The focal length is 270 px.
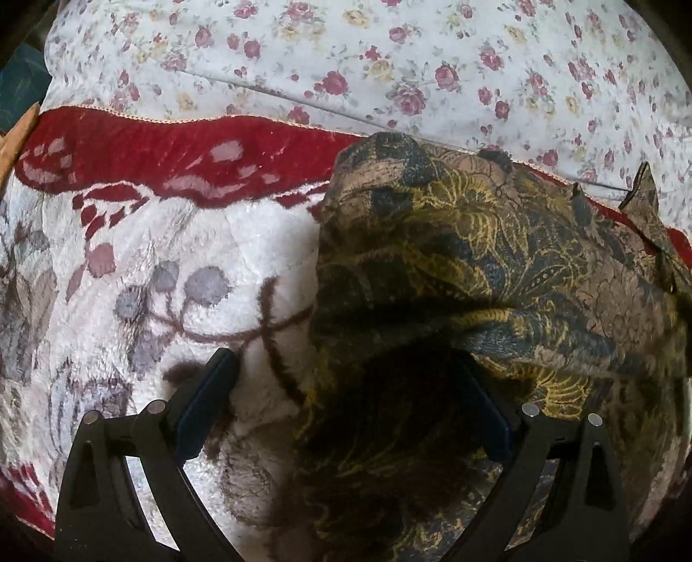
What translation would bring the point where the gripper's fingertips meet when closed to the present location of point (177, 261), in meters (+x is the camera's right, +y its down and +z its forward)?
(-0.098, -0.048, 0.007)

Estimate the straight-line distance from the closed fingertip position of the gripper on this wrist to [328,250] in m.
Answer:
0.052

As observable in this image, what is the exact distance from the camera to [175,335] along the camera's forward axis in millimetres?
116

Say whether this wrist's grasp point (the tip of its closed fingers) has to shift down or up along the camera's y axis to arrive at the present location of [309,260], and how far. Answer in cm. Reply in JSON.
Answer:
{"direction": "up", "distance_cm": 4.7}

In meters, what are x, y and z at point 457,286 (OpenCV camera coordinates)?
(0.048, 0.001, 0.104)

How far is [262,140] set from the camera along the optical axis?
0.212 m

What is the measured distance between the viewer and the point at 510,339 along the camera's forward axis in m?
0.096

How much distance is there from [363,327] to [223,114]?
0.282 metres

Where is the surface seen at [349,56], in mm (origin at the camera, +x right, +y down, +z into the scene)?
(7, -215, 185)

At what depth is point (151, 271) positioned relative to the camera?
0.128m

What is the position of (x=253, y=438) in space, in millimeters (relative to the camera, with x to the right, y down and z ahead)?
(-38, 66, 96)

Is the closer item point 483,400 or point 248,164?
point 483,400

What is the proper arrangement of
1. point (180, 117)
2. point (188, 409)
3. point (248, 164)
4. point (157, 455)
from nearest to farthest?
1. point (157, 455)
2. point (188, 409)
3. point (248, 164)
4. point (180, 117)

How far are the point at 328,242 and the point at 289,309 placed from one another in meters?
0.040

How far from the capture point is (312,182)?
0.182 m

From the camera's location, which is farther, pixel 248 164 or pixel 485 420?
pixel 248 164

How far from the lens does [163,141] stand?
21.1 centimetres

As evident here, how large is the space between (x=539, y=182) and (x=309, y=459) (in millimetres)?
294

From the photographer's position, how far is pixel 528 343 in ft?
0.313

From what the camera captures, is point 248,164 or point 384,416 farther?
point 248,164

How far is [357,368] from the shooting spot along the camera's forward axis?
8.4 cm

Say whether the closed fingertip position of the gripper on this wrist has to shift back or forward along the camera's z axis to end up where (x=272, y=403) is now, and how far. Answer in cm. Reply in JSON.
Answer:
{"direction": "back", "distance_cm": 2.7}

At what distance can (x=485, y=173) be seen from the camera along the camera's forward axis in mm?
160

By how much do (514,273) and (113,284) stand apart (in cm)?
23.0

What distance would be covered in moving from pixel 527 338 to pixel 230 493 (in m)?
0.148

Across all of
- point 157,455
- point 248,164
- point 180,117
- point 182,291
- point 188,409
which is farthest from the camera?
point 180,117

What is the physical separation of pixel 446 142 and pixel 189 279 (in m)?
0.263
